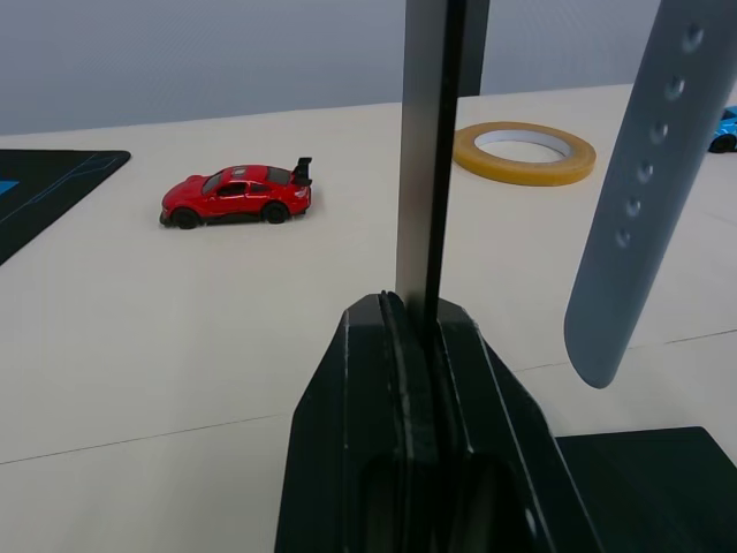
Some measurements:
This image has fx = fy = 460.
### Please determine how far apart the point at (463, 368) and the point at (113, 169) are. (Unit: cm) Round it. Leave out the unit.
41

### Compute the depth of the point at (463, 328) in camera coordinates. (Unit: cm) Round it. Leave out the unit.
7

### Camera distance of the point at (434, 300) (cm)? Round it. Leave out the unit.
7

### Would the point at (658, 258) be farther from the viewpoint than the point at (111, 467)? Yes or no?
no

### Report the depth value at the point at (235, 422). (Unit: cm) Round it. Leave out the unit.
18

